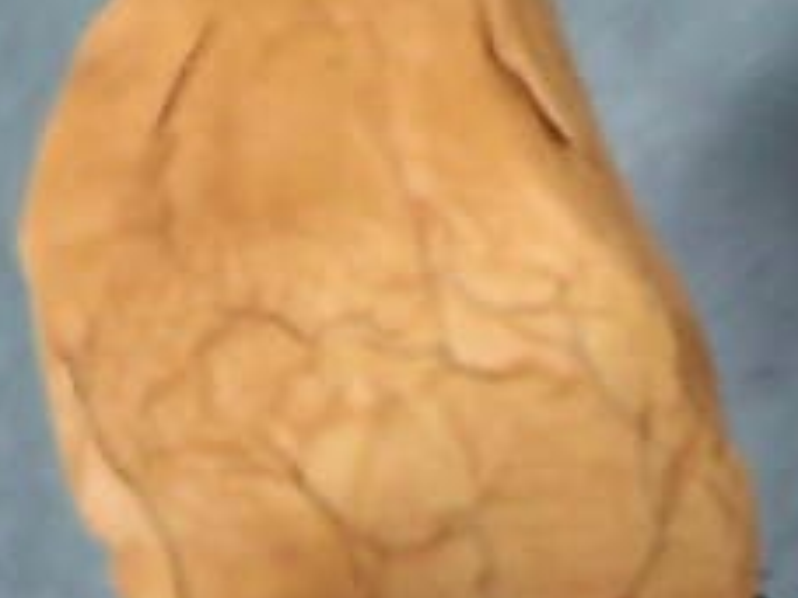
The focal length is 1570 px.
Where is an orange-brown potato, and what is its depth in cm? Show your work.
Position in the image: (393, 487)
Edge pixels: (110, 571), (712, 374)
Apparent size = sqrt((712 - 110)^2 + (571 - 374)^2) = 633 px
Physical size: about 4.4 cm
Distance = focal length * physical size / apparent size = 1570 * 4.4 / 633 = 10.9 cm
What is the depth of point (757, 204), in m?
0.264
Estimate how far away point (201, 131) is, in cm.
11.3
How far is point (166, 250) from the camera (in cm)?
11.0
